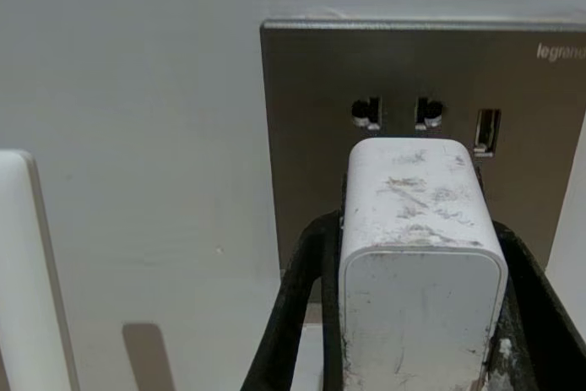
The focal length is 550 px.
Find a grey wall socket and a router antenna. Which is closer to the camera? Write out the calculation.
Grey wall socket: pixel (326, 114), depth ≈ 14.2 cm
Router antenna: pixel (23, 326), depth ≈ 11.6 cm
Depths: 11.6 < 14.2
Answer: router antenna
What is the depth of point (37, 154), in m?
0.158
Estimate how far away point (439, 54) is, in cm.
13.5
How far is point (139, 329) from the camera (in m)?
0.195
